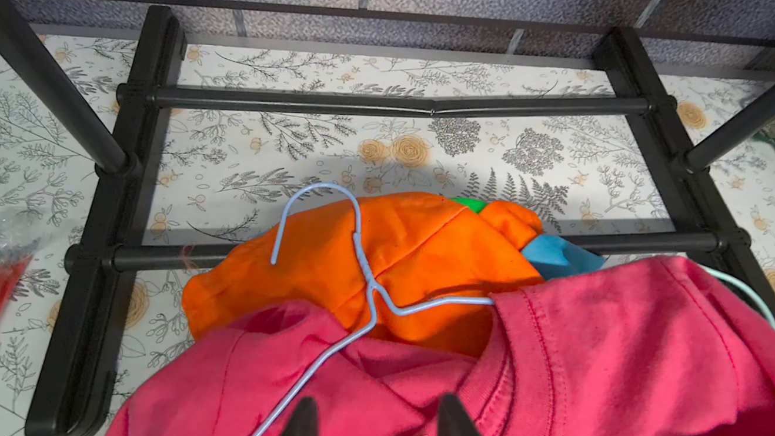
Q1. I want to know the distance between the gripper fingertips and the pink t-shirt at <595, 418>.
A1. Measured from the fingertips, the pink t-shirt at <595, 418> is 16.7 centimetres away.

